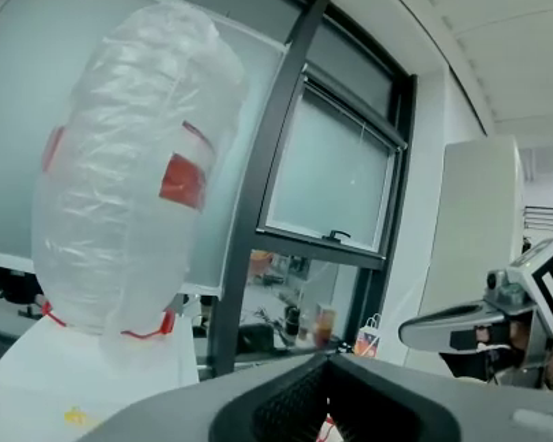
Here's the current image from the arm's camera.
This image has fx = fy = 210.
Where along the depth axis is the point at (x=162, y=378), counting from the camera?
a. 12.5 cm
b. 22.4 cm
b. 22.4 cm
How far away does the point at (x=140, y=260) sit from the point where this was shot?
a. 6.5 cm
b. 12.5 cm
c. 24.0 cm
c. 24.0 cm
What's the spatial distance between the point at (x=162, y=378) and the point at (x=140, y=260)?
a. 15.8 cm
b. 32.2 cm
a. 15.8 cm
